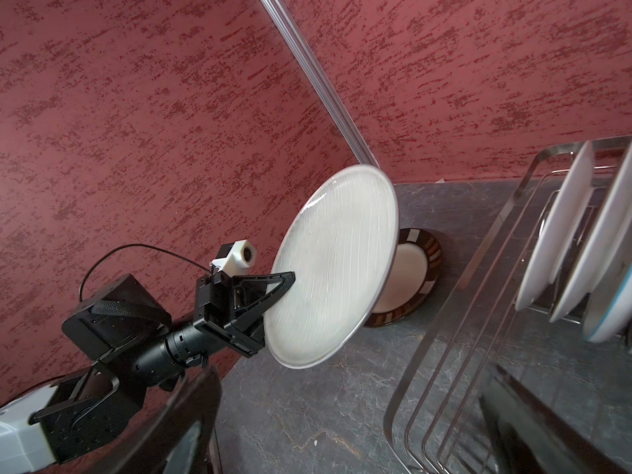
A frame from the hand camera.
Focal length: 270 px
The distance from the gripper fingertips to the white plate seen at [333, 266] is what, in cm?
Around 18.5 cm, I'd say.

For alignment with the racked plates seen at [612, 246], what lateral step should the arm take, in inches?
It comes to 8.5 in right.

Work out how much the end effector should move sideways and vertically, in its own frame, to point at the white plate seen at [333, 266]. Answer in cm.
The alignment correction needed for the white plate seen at [333, 266] in the gripper frame is 1.6 cm left and 6.7 cm down.

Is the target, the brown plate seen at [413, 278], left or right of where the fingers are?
The brown plate seen at [413, 278]? right.

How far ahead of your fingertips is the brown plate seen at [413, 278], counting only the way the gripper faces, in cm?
About 33.6 cm.

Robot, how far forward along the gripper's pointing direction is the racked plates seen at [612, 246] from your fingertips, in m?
The racked plates seen at [612, 246]: 0.127 m.

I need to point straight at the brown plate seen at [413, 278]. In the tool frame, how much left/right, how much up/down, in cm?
It's 11.8 cm right and 19.8 cm down in the gripper's frame.

